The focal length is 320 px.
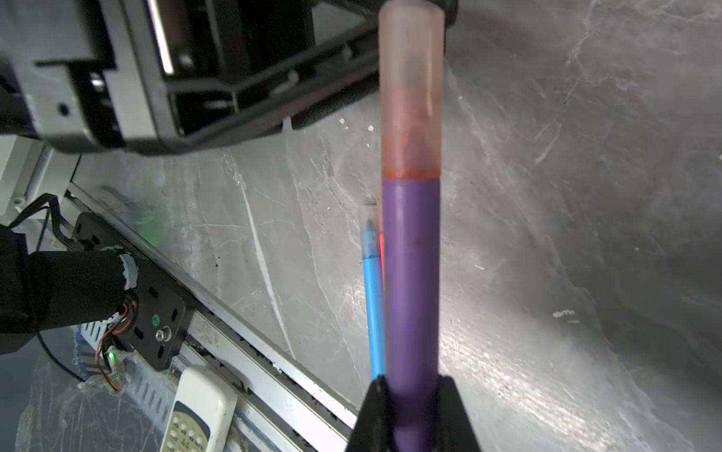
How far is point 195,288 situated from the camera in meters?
0.32

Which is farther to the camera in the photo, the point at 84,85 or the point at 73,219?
the point at 73,219

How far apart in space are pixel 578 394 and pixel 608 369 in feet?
0.07

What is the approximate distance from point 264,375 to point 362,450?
23.2cm

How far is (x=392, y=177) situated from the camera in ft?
0.24

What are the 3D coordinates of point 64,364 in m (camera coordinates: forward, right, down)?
(0.406, -0.319, 0.141)

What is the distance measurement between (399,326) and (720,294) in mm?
184

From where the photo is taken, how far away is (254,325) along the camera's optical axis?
0.944ft

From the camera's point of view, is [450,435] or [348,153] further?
[348,153]

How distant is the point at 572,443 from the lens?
0.17 meters

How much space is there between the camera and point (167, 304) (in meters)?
0.32

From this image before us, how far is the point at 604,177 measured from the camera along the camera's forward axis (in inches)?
6.42

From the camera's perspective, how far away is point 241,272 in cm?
29.9

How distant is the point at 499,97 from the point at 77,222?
0.46m

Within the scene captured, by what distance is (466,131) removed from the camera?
0.20m

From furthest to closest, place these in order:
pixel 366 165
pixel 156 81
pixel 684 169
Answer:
pixel 366 165 → pixel 684 169 → pixel 156 81

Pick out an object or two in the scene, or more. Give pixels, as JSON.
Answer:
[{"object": "translucent cap", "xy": [410, 88]}, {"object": "purple barrel", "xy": [413, 274]}]

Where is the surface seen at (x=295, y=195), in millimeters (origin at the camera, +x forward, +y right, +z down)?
(273, -51, -24)
